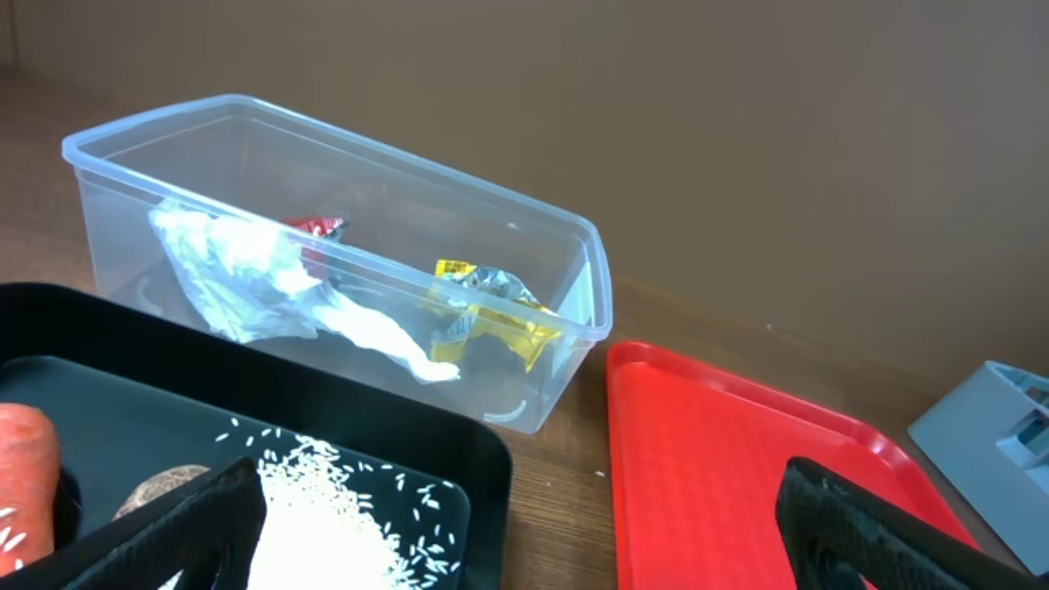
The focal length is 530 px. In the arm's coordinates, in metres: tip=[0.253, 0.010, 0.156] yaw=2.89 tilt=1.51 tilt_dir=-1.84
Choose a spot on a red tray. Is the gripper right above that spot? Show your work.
Red tray: at (708, 431)
Going straight down, the gripper lands: below the picture
Gap right in the picture ≈ 0.216 m
Gap up in the picture ≈ 0.250 m
Picture right, in the arm's axes = (cos(yaw), sin(yaw)) = (cos(2.89), sin(2.89)) = (-0.969, 0.249)
Picture up, in the arm's axes = (-sin(yaw), cos(yaw)) = (-0.249, -0.969)
Move = gap right × picture right + gap up × picture up = 0.216 × (-0.969, 0.249) + 0.250 × (-0.249, -0.969) = (-0.272, -0.188) m
Target = tip + move = (0.253, 0.010) + (-0.272, -0.188) = (-0.019, -0.178) m
Distance to move = √((-0.272)² + (-0.188)²) = 0.331 m
Lined up (within 0.02 m)? 0.331 ≥ 0.02, so no
